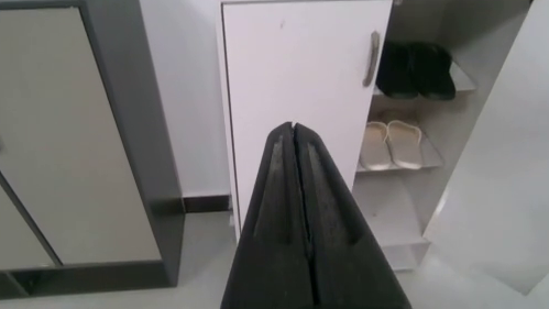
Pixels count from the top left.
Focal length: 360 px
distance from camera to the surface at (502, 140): 646 millimetres.
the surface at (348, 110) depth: 598 millimetres.
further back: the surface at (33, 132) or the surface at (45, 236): The surface at (45, 236).
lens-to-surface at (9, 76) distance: 501 millimetres.
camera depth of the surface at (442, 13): 778 millimetres.
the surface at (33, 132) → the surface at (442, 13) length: 826 millimetres.
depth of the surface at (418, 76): 658 millimetres.
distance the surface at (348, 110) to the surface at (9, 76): 514 millimetres.
